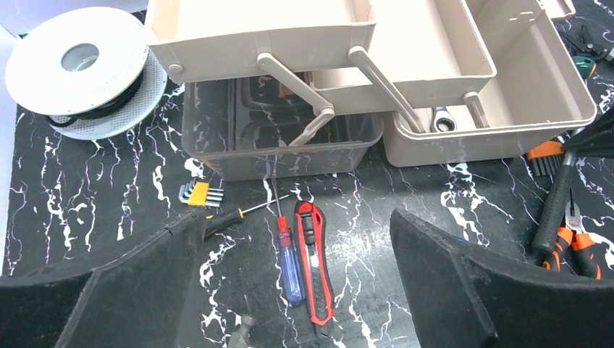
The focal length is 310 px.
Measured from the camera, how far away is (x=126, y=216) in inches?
16.23

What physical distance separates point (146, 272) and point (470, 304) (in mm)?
92

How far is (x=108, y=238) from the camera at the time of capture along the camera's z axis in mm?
401

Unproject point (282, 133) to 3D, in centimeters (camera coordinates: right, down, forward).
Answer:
(-2.8, -6.3, 45.5)

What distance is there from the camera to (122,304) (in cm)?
8.3

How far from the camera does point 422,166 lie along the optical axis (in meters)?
0.43

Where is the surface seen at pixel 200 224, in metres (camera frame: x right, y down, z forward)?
(-0.047, 0.022, 0.146)

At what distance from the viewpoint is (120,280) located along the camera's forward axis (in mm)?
81

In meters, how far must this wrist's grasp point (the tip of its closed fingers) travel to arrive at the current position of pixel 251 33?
0.14

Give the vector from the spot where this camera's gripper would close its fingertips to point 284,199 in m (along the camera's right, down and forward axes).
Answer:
(-0.019, 0.011, 0.267)

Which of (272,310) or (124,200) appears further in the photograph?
(124,200)

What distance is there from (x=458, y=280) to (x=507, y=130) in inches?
11.87

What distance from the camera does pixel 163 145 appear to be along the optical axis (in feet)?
1.49

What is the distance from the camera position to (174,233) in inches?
4.55

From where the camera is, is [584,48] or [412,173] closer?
[412,173]

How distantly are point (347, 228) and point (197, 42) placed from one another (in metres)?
0.27

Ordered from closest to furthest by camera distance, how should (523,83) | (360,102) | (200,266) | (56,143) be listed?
(360,102) → (200,266) → (523,83) → (56,143)

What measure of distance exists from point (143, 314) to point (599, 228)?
1.679 feet

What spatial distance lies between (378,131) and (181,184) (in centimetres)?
27.1

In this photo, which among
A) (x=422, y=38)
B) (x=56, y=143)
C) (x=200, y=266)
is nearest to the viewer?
(x=422, y=38)

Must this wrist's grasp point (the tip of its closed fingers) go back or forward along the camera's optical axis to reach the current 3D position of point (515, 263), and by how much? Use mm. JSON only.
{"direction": "back", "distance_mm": 66}

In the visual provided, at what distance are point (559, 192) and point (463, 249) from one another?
0.41 metres

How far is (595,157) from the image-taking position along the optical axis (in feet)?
1.39

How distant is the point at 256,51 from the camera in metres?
0.23

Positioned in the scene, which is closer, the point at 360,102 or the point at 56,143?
the point at 360,102

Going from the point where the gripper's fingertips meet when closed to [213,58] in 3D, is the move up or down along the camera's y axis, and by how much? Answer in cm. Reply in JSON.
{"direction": "up", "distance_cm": 10.7}

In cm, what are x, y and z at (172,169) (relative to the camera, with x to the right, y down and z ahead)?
(-18.0, -1.1, 43.8)
